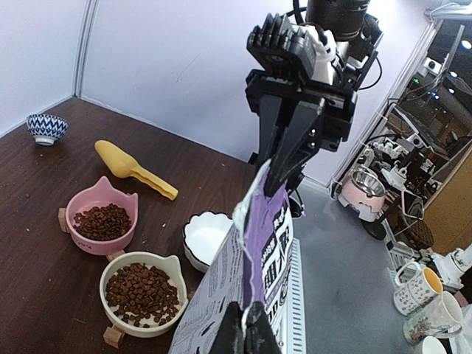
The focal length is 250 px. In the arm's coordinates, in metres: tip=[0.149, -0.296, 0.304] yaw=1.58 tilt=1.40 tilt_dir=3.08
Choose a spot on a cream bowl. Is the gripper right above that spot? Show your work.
Cream bowl: at (140, 256)
Where the gripper would land: below the image
Offset right in the image ≈ -0.080 m
Offset up in the image ≈ 0.179 m
Image right, in the arm's axes = (cos(yaw), sin(yaw)) = (cos(1.58), sin(1.58)) = (-0.009, 1.000)
Image up, in the arm's axes = (-sin(yaw), cos(yaw)) = (-1.000, -0.009)
Move = offset right × image right + offset up × image up = -0.080 × (-0.009, 1.000) + 0.179 × (-1.000, -0.009) = (-0.178, -0.082) m
Goal = tip + move = (0.149, -0.296) + (-0.178, -0.082) = (-0.029, -0.378) m
Length of the move = √((-0.178)² + (-0.082)²) = 0.196 m
Lined up (within 0.02 m)? 0.196 ≥ 0.02, so no
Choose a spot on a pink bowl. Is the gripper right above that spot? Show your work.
Pink bowl: at (99, 247)
Where the gripper would land: below the image
Offset right in the image ≈ -0.147 m
Offset up in the image ≈ 0.172 m
Image right, in the arm's axes = (cos(yaw), sin(yaw)) = (cos(1.58), sin(1.58)) = (-0.009, 1.000)
Image up, in the arm's axes = (-sin(yaw), cos(yaw)) = (-1.000, -0.009)
Move = offset right × image right + offset up × image up = -0.147 × (-0.009, 1.000) + 0.172 × (-1.000, -0.009) = (-0.171, -0.149) m
Goal = tip + move = (0.149, -0.296) + (-0.171, -0.149) = (-0.022, -0.445) m
Length of the move = √((-0.171)² + (-0.149)²) = 0.227 m
Lined up (within 0.02 m)? 0.227 ≥ 0.02, so no
